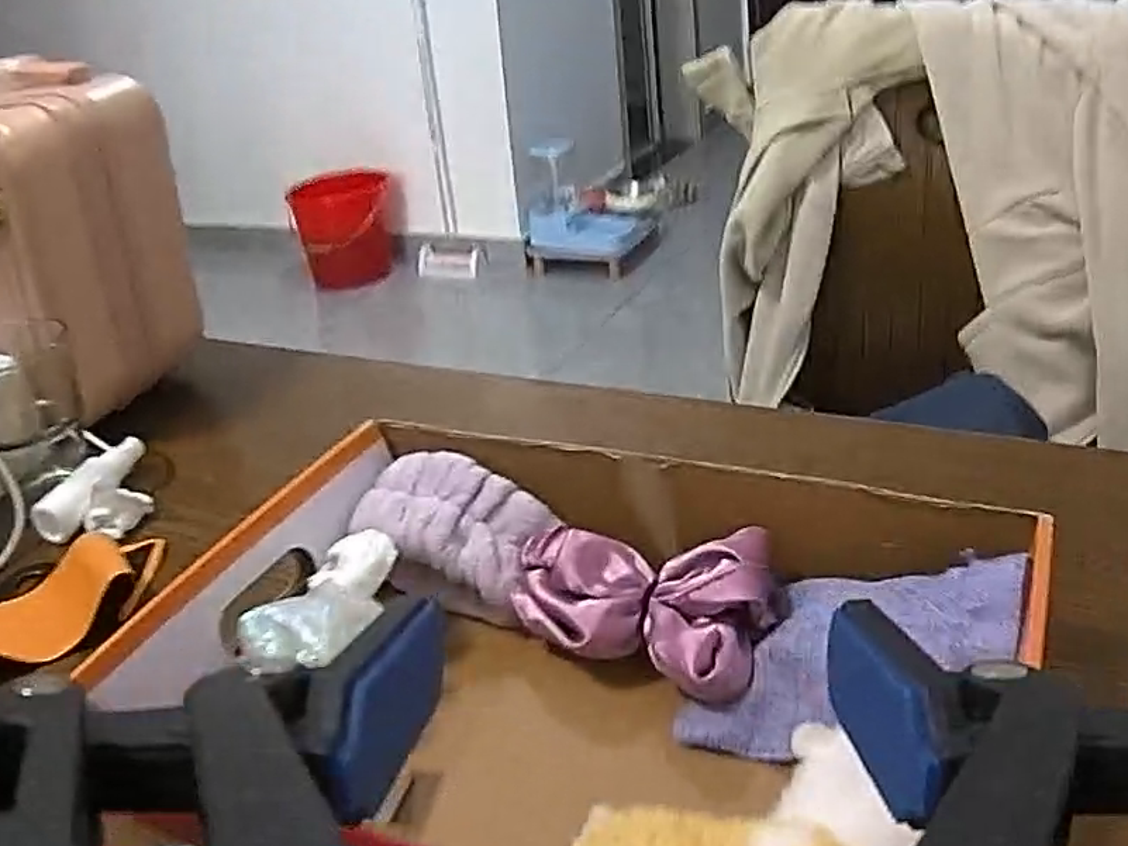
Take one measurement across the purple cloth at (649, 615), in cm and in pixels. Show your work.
Real size ≈ 11.5 cm
Edge pixels: (517, 615), (780, 615)
Size in pixels = 780 - 517 = 263 px
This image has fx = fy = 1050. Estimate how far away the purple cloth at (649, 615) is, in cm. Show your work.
Distance = focal length * real size / size in pixels = 1050 * 11.5 / 263 = 45.9 cm
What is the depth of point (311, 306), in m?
2.939
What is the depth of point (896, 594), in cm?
40.5
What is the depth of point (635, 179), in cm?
374.1
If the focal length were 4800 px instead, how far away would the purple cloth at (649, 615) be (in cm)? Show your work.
Distance = focal length * real size / size in pixels = 4800 * 11.5 / 263 = 209.9 cm
